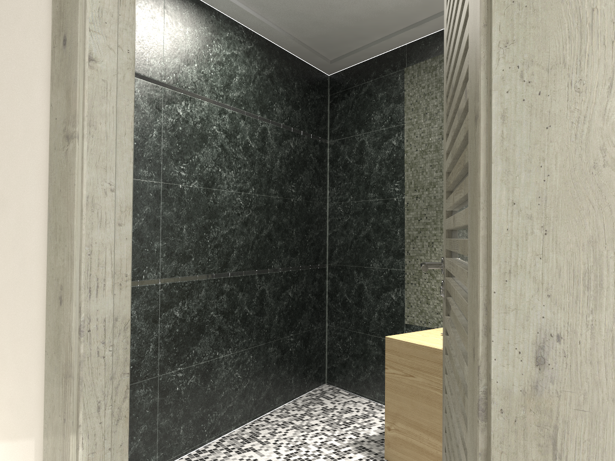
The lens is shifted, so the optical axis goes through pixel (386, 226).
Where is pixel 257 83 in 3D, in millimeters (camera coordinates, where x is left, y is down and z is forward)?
(933, -1041, 3822)

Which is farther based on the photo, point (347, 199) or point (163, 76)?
point (347, 199)

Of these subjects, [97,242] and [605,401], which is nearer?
[605,401]

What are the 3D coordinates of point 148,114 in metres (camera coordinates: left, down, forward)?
(1.32, -0.62, 2.91)

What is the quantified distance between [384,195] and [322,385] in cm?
182

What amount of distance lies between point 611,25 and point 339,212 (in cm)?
402

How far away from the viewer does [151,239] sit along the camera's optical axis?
2.93 meters

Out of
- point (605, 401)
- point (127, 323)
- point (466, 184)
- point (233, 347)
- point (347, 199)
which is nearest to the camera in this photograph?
point (605, 401)

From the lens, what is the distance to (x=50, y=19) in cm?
151

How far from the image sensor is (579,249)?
2.26ft

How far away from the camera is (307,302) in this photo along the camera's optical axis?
4451 mm

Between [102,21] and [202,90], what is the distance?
194 centimetres

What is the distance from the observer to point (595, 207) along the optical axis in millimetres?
680

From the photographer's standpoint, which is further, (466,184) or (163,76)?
(163,76)

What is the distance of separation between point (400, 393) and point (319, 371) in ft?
5.76

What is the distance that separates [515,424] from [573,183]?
34cm

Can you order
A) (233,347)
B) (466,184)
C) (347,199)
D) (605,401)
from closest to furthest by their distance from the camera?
(605,401), (466,184), (233,347), (347,199)

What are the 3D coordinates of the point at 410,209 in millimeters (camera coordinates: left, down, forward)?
(-182, -126, 3932)

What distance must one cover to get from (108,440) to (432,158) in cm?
279

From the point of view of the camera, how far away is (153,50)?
2.94 meters

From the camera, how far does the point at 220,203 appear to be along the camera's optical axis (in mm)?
3445

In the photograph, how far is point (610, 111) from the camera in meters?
0.67

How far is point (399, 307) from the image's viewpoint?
13.1 feet
